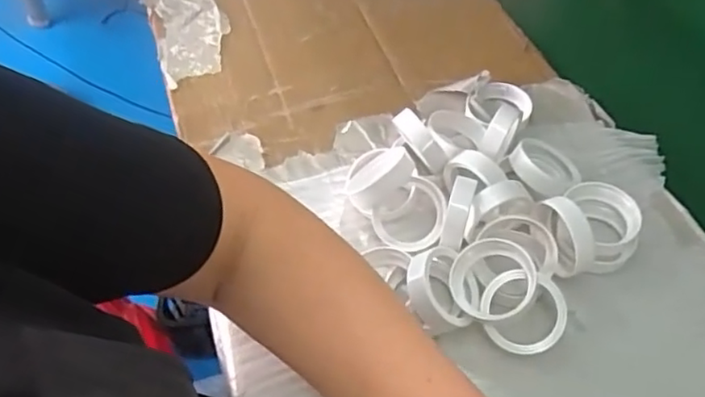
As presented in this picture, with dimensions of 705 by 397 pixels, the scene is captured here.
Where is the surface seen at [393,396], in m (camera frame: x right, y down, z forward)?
(0.020, 0.096, 0.301)

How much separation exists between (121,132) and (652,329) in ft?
1.13

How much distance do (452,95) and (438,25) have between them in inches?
4.10

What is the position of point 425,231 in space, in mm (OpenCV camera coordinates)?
(53, 24, 451)

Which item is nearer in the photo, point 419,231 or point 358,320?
point 358,320

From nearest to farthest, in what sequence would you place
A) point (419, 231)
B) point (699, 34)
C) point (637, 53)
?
point (419, 231), point (699, 34), point (637, 53)

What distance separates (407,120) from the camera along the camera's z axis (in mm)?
452

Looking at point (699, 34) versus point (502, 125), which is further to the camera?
point (699, 34)

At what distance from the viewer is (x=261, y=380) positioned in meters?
0.39

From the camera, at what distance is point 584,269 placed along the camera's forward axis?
42.1 centimetres

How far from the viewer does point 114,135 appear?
0.959 feet

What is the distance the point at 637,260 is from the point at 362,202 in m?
0.20

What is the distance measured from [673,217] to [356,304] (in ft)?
0.90

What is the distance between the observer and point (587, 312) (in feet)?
1.36

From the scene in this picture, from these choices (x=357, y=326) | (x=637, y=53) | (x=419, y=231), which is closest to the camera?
(x=357, y=326)

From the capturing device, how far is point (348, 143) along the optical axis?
0.52 meters

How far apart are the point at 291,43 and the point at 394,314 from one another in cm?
35.9

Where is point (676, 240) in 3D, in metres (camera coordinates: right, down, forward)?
(0.233, 0.030, 0.446)

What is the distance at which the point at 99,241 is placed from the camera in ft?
0.96

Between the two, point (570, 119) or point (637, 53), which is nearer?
point (570, 119)

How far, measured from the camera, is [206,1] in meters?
0.63

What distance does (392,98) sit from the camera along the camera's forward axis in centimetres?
54.1

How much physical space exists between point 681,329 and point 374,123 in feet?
0.89
